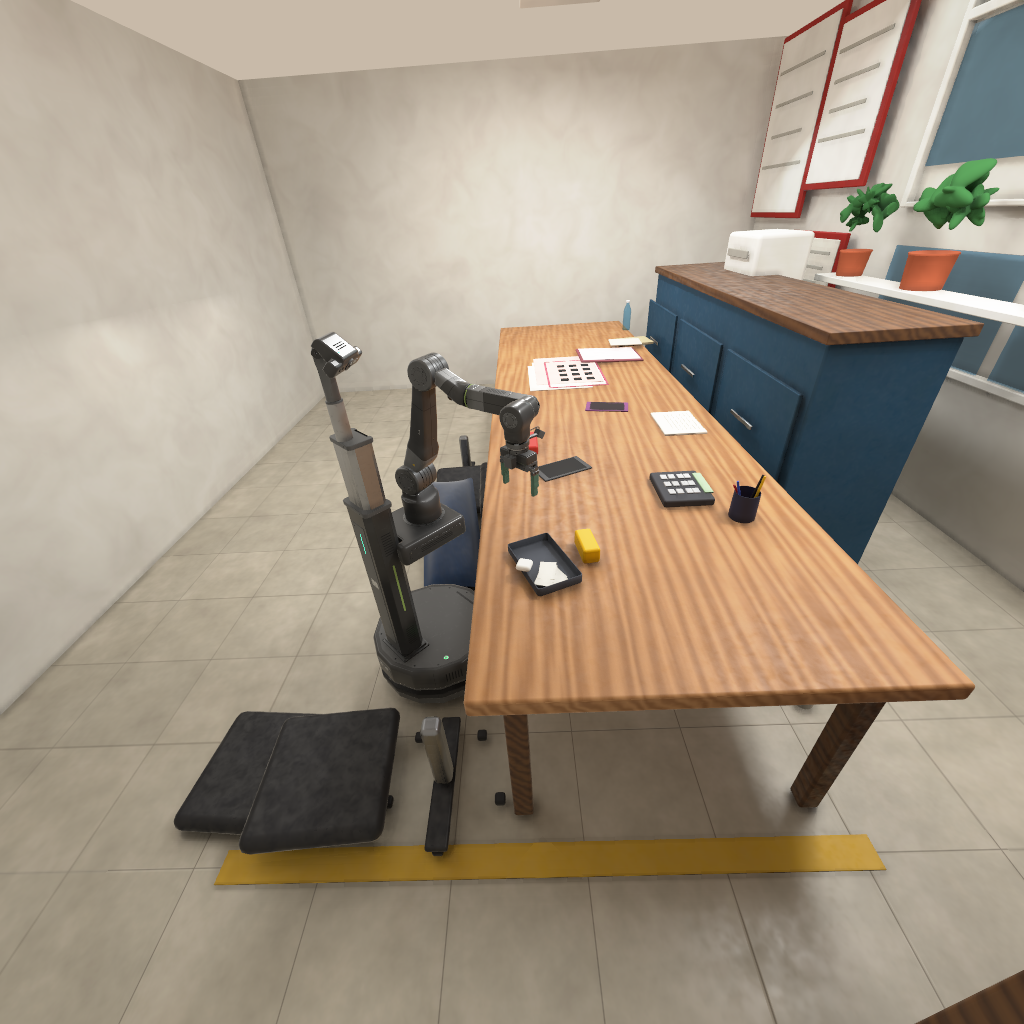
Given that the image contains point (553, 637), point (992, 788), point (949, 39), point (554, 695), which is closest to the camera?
point (554, 695)

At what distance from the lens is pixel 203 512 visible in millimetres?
3530

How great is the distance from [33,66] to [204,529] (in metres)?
2.687

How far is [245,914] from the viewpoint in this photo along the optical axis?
145.5 centimetres

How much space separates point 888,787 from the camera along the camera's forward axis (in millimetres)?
1654

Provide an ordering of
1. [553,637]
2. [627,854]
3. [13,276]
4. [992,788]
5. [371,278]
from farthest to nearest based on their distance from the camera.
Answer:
[371,278], [13,276], [992,788], [627,854], [553,637]

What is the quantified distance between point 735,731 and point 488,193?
5.234m

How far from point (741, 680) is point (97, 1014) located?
202.1 centimetres

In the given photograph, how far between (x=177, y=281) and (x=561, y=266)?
3.652 metres

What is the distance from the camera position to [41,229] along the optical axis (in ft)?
7.938

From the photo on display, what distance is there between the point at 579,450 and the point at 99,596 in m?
2.879

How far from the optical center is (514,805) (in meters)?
1.605

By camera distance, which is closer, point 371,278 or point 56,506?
point 56,506

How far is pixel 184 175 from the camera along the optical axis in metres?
3.501

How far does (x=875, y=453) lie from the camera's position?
213.1 cm

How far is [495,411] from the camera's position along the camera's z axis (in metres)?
1.351

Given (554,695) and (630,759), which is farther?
(630,759)

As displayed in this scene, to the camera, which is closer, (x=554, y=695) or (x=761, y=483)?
(x=554, y=695)

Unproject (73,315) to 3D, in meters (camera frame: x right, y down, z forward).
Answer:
(-2.482, -1.112, 2.571)

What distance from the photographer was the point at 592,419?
259.5 centimetres

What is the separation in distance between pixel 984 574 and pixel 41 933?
4.366m

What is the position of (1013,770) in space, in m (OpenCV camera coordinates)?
(1.851, 0.954, 1.677)

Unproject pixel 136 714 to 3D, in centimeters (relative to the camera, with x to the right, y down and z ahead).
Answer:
(-172.7, 93.1, 208.9)
